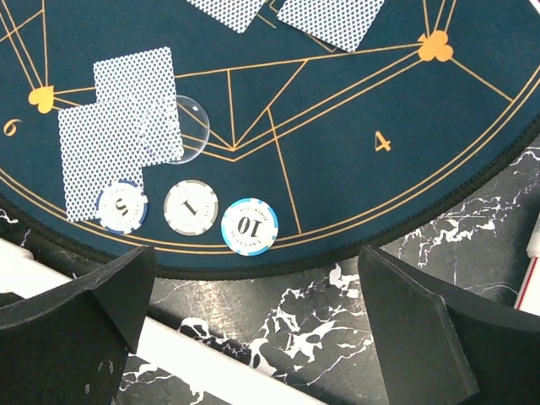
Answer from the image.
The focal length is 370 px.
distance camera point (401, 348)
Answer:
107 mm
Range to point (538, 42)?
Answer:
251 mm
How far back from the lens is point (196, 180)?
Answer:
262 mm
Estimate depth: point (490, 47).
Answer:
254 mm
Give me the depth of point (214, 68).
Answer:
271 mm
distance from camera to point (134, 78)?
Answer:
276 mm
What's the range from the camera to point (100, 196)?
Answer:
268 mm
